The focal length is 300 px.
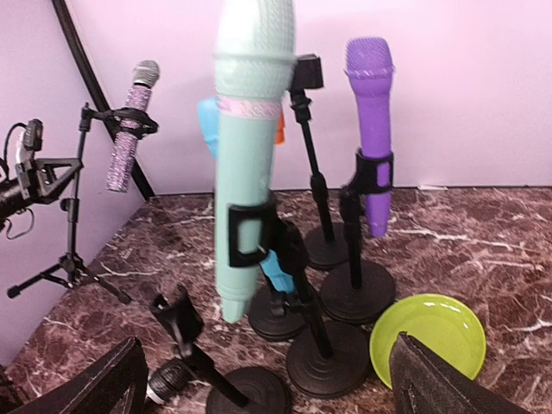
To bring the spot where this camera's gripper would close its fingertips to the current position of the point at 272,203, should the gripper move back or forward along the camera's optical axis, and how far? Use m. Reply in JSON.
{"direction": "forward", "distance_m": 0.088}

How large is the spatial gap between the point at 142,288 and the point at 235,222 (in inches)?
19.16

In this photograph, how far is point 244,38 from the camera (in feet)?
0.415

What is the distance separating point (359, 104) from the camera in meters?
0.266

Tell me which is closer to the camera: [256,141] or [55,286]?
[256,141]

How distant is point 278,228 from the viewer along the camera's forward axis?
8.24 inches

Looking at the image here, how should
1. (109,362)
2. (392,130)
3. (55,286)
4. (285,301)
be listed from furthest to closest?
(55,286)
(392,130)
(285,301)
(109,362)

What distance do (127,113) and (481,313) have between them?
0.612m

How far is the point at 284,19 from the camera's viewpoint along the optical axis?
0.127m

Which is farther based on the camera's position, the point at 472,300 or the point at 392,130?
the point at 392,130

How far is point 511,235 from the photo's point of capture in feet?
1.273

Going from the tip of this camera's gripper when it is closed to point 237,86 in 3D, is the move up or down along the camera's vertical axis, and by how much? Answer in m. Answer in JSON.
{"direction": "up", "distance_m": 0.112}

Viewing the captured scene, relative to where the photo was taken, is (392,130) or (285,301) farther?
(392,130)

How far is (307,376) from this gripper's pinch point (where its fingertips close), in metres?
0.280

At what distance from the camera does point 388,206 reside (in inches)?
12.93

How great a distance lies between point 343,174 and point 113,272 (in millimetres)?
595

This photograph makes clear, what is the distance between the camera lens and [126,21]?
0.583 m

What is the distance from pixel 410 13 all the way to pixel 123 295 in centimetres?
76.1

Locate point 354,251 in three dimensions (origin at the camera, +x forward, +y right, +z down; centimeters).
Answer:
(35.9, 10.9, 5.5)

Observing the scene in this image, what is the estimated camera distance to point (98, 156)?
79.5cm

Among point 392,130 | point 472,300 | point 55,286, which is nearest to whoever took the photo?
point 472,300

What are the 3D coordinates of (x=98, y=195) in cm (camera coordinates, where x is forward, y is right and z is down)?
(79.9, -51.5, -3.7)

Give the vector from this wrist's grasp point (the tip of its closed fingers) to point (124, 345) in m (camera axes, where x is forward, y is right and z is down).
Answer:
(-0.011, -0.048, -0.006)

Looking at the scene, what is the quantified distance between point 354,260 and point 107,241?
767mm

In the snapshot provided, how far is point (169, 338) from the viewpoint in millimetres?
443

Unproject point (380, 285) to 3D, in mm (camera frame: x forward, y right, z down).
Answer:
(396, 163, 112)

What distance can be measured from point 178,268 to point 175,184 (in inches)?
14.80
